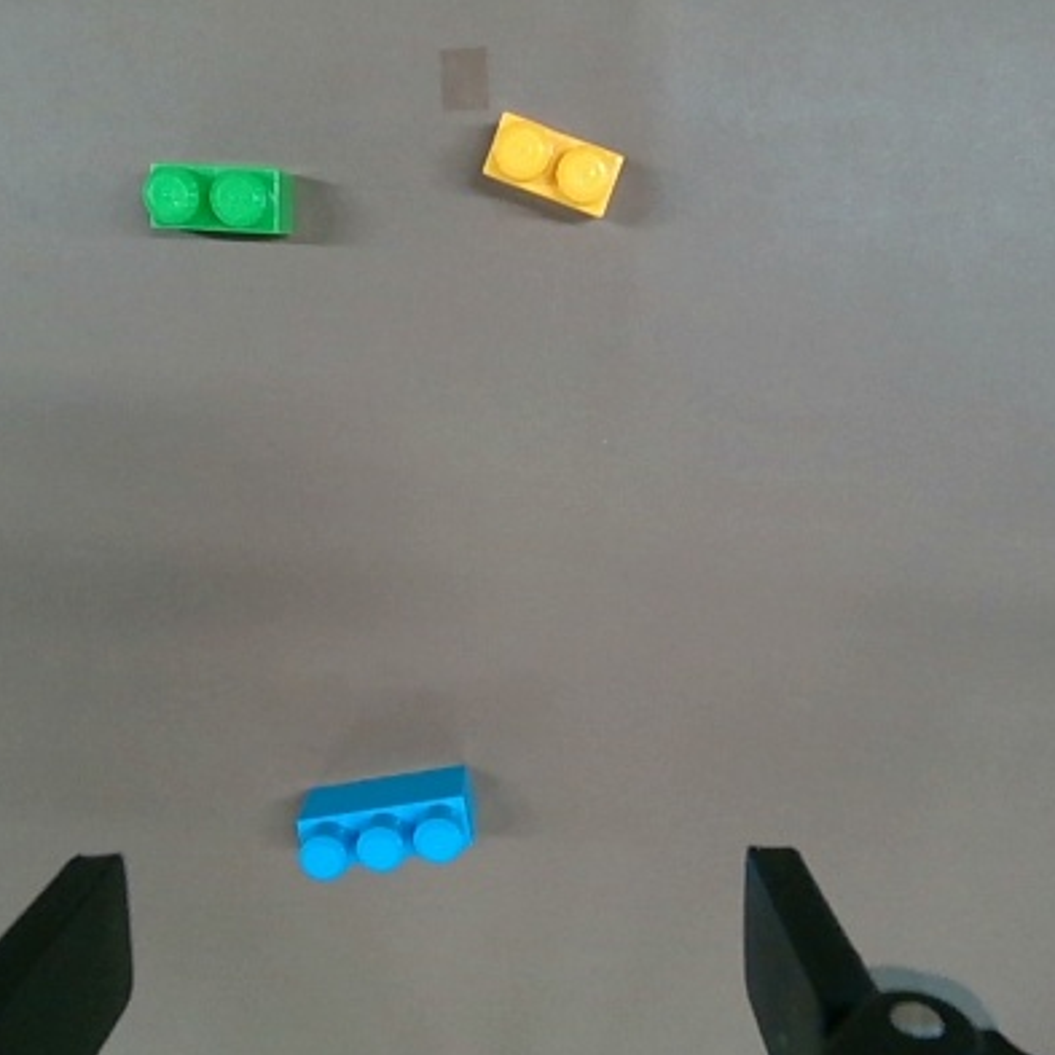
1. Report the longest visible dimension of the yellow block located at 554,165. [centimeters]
6.1 centimeters
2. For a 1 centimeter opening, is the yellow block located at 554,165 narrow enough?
no
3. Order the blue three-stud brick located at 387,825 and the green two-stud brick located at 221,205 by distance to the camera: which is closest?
the green two-stud brick
